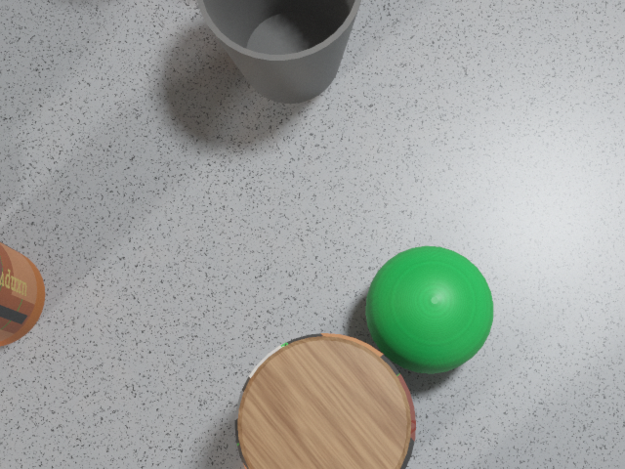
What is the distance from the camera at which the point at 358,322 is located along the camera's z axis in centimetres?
53.4

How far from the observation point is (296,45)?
566mm

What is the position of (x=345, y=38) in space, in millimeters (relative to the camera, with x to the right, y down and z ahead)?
(17, -100, 488)

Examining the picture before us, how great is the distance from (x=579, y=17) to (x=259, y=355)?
274 millimetres

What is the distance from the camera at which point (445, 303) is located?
468 mm

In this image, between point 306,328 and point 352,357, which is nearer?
point 352,357

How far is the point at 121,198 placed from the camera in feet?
1.82

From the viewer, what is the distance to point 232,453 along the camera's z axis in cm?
52.2

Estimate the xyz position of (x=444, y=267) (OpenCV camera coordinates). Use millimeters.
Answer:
(66, 16, 477)

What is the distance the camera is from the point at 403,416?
1.382 feet

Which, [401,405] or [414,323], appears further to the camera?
[414,323]

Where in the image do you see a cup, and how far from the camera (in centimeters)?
(283, 37), 56.7 centimeters

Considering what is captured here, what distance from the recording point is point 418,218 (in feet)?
1.79

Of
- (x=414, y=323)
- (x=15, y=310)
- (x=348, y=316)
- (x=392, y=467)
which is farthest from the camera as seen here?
(x=348, y=316)

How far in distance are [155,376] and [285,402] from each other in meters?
0.13

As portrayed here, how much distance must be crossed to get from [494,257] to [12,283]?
0.26m

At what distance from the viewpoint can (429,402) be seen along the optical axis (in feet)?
1.72

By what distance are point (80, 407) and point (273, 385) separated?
155 mm
